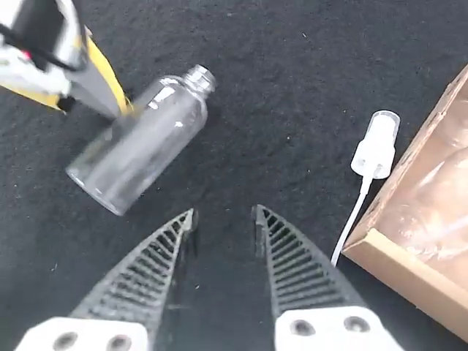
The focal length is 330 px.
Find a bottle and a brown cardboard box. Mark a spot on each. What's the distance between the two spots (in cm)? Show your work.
Bottle: at (122, 162), depth ≈ 19.0 cm
Brown cardboard box: at (429, 287), depth ≈ 15.0 cm
Gap across the image ≈ 16.2 cm
Depth gap = 19.0 - 15.0 = 4.0 cm
Distance = √(gap across the image² + depth gap²) = √(16.2² + 4.0²) = 16.7 cm
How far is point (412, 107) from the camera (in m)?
0.231
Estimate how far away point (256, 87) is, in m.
0.245
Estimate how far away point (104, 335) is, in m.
0.073
